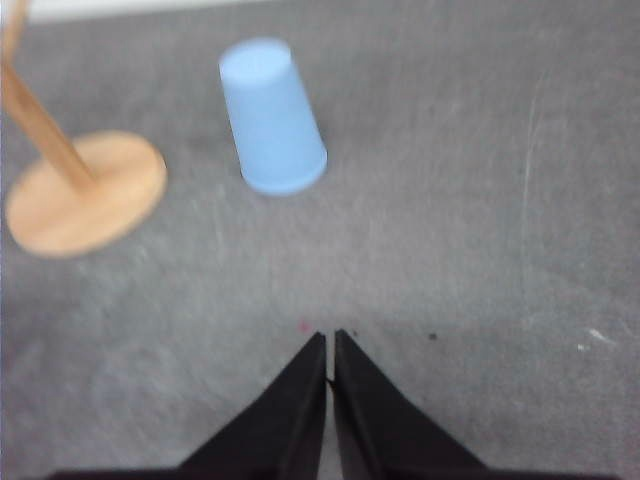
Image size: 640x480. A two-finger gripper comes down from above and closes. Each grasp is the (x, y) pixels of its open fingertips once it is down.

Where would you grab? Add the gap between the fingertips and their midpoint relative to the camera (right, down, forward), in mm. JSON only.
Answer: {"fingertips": [[216, 113], [316, 87]], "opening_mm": 84, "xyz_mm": [-50, -112, 366]}

